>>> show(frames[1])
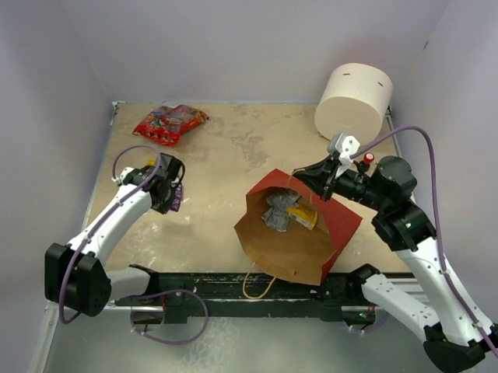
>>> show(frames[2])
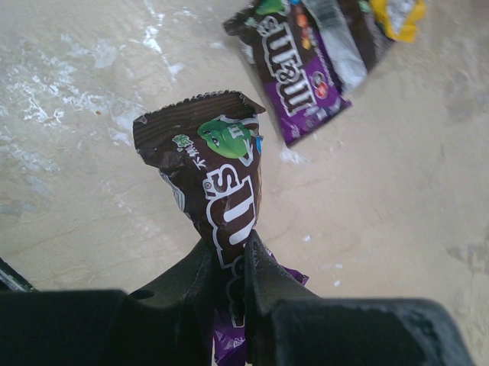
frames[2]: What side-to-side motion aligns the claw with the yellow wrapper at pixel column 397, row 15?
Right: 12 cm
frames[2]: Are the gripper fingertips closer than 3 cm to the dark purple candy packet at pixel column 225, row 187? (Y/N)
N
